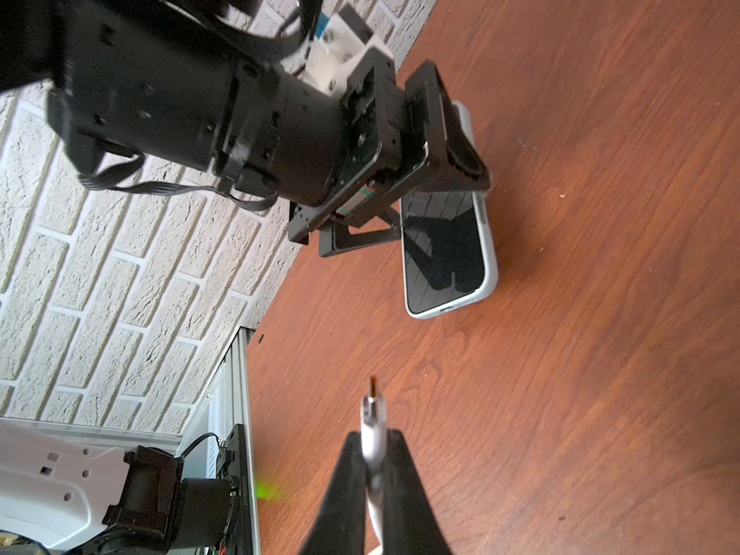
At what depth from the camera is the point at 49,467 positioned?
10.80 inches

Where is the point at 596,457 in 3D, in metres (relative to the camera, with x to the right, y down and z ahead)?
(0.105, 0.078, 0.143)

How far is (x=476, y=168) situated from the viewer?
0.596ft

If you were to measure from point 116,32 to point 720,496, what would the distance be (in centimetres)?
27.1

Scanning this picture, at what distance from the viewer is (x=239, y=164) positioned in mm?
148

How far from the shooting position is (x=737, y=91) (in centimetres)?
14.8

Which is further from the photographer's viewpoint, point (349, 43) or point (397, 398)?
point (397, 398)

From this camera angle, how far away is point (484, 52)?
322 mm

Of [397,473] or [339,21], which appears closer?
[397,473]

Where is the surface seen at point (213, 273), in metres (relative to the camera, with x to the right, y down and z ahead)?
(-0.279, -0.007, 0.562)

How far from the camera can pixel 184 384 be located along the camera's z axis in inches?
25.25

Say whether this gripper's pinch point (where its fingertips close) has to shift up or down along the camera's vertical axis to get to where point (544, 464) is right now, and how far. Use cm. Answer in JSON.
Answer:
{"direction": "down", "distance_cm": 4.0}

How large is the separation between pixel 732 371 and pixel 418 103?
0.559 ft

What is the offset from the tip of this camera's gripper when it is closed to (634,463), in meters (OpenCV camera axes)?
(0.112, 0.026, 0.037)

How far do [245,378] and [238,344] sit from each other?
101mm

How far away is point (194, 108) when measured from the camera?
0.426 ft

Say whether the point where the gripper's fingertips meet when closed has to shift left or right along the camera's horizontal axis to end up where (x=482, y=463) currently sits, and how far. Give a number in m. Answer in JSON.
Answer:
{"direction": "right", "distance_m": 0.063}

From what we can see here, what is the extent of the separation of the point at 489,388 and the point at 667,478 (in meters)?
0.09

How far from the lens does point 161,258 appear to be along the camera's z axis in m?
0.52

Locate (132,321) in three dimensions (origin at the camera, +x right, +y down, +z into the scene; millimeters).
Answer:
(-412, 71, 551)

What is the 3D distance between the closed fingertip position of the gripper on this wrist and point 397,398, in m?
0.16

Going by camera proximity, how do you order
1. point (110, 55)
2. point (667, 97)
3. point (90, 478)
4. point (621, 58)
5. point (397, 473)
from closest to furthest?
point (397, 473)
point (110, 55)
point (667, 97)
point (621, 58)
point (90, 478)

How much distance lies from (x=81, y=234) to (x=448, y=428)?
56.9 cm

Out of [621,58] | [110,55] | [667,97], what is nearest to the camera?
[110,55]

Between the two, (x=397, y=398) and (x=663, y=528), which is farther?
(x=397, y=398)

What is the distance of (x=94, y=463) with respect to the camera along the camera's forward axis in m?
0.30

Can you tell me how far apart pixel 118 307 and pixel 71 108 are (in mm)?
525
